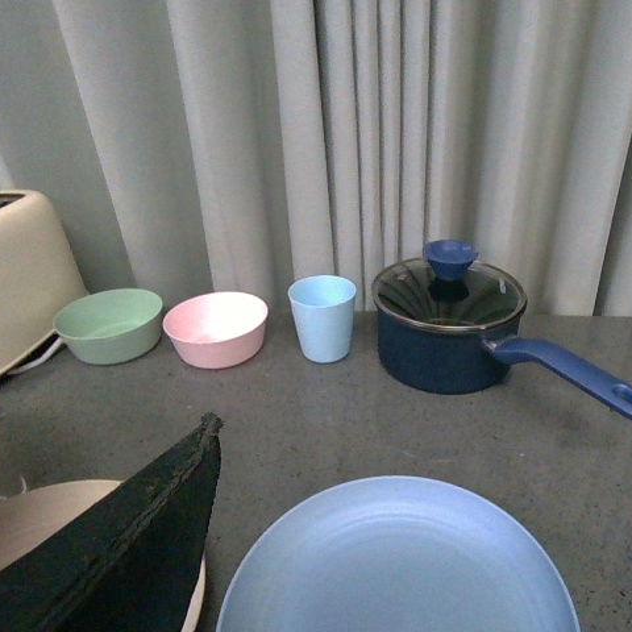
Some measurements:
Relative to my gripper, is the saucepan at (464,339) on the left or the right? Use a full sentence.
Aligning the TCP with the saucepan at (464,339) requires a shift to the right.

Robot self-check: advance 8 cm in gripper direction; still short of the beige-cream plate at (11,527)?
Yes.

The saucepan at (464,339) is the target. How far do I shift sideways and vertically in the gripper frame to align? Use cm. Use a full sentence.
The alignment correction needed for the saucepan at (464,339) in the gripper's frame is 6.3 cm to the right and 20.3 cm down.

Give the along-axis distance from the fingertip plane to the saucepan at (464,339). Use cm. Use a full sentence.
In the pointing direction, the distance still to close between the jaws and the saucepan at (464,339) is 36.3 cm.

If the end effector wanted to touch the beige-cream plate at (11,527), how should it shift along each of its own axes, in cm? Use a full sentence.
Using the gripper's own axes, the move from the fingertips to the beige-cream plate at (11,527) is 28.8 cm to the left, 25.2 cm down and 17.9 cm forward.

